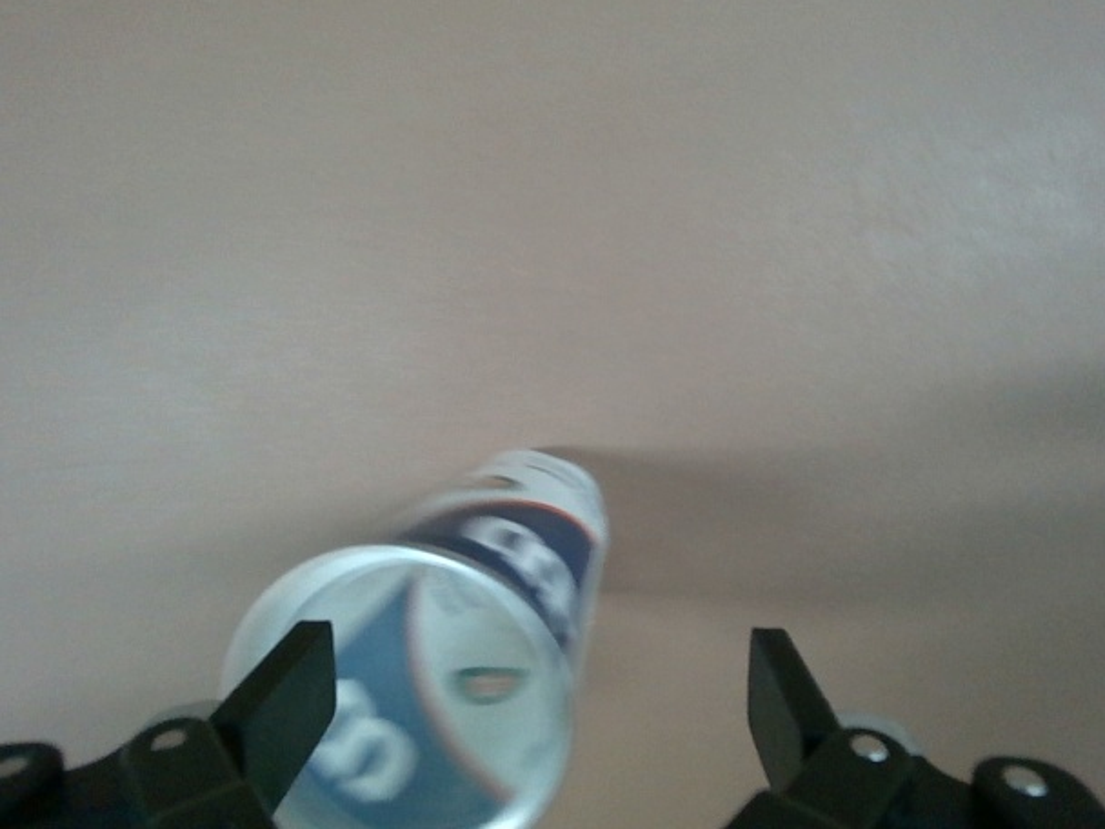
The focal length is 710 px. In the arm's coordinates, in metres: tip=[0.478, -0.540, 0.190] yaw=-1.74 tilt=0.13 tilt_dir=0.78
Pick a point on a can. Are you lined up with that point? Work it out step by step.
Can: pixel (458, 619)
Where the gripper would land: (546, 659)
Offset right in the image ≈ -0.026 m
Offset up in the image ≈ 0.004 m
Image right, in the arm's axes = (cos(yaw), sin(yaw)) = (cos(-1.74), sin(-1.74)) = (-0.168, -0.986)
Image up, in the arm's axes = (-sin(yaw), cos(yaw)) = (0.986, -0.168)
Move = offset right · image right + offset up · image up = -0.026 · (-0.168, -0.986) + 0.004 · (0.986, -0.168) = (0.008, 0.025) m
New position = tip + move = (0.478, -0.540) + (0.008, 0.025) = (0.486, -0.515) m
Distance to move = √(0.008² + 0.025²) = 0.026 m
Lined up (within 0.02 m)? 0.026 ≥ 0.02, so no
